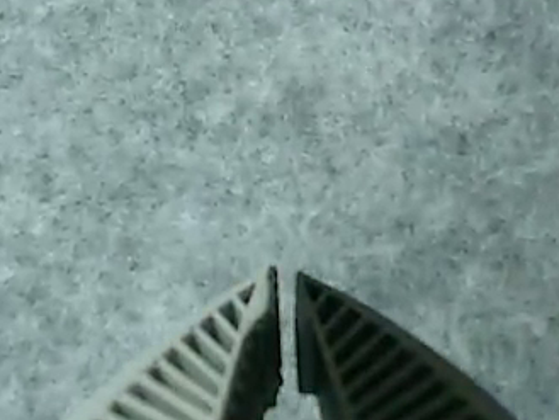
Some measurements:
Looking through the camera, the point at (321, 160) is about 17.0 centimeters away.
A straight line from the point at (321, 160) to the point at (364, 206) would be 1.4 centimeters long.
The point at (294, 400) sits 16.5 centimeters from the camera.
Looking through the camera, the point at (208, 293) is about 16.8 centimeters away.
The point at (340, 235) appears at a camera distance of 16.8 centimeters.
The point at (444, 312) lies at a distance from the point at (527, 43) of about 6.5 centimeters.
